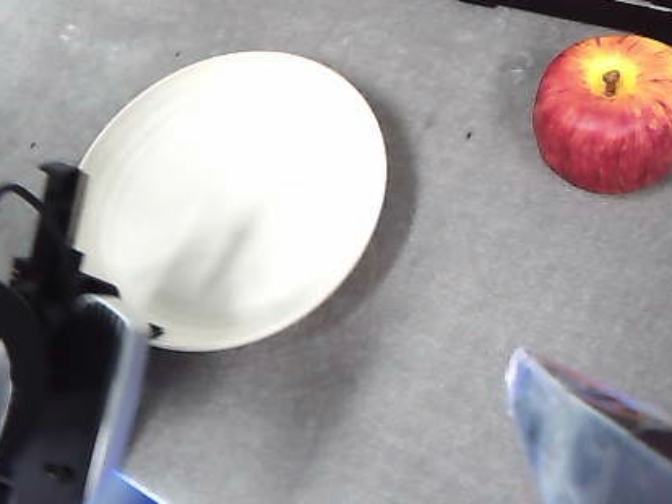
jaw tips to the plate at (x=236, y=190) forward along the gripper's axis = 12.4 inches.
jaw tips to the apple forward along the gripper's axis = 8.3 inches.
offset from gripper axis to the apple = Right 6.2 inches / up 0.2 inches.
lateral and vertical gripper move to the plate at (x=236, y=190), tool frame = Left 0.7 inches / down 2.7 inches.
